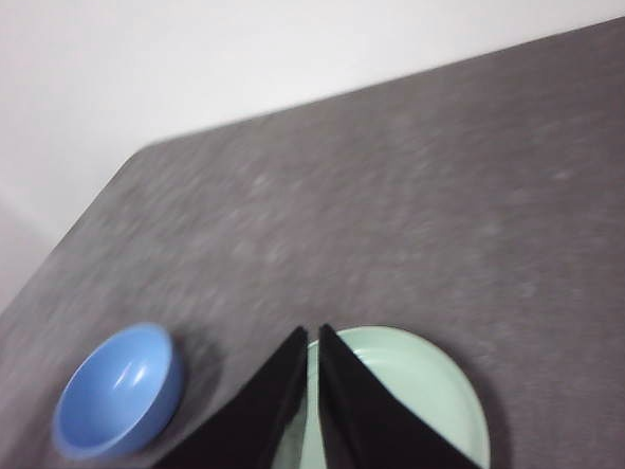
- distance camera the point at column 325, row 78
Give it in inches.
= 30.1
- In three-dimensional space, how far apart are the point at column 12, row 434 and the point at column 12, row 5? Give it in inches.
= 28.3
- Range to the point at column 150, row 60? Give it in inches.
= 33.1
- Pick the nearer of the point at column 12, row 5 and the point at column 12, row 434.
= point at column 12, row 434
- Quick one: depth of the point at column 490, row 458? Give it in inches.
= 12.8
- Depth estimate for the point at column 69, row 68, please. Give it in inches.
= 36.0
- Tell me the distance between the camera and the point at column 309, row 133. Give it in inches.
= 28.9
